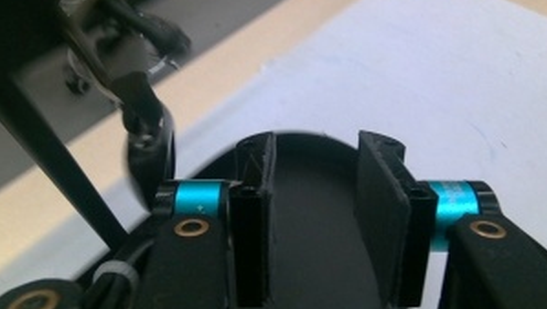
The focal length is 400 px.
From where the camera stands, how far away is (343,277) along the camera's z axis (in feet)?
0.807

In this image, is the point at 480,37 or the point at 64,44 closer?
the point at 64,44

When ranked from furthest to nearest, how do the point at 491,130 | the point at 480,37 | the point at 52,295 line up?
1. the point at 480,37
2. the point at 491,130
3. the point at 52,295

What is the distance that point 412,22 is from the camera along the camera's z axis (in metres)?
0.403

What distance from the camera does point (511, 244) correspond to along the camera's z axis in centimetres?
6.6

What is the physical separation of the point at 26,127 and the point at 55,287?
0.303ft

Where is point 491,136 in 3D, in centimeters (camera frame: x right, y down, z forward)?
(17.5, -1.5, 31.5)

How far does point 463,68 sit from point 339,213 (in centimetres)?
19.8

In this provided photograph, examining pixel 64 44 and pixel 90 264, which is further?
pixel 90 264

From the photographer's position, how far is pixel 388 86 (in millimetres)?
348

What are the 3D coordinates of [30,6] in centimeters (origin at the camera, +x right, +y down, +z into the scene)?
(-6.5, -4.0, 10.8)

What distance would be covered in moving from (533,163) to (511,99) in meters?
0.068

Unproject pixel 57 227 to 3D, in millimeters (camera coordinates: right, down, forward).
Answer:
(-155, 53, 287)

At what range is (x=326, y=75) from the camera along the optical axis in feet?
1.168

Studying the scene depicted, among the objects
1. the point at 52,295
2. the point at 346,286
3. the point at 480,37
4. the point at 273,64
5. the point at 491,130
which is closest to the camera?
the point at 52,295

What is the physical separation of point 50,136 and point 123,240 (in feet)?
0.276

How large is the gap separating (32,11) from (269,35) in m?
0.318

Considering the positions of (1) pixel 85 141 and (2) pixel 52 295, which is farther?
(1) pixel 85 141

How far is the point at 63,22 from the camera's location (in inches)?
4.55

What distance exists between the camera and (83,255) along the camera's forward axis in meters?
0.272

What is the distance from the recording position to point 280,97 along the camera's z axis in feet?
1.114

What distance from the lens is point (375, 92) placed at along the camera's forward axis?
34.4cm

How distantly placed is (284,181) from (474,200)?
209mm
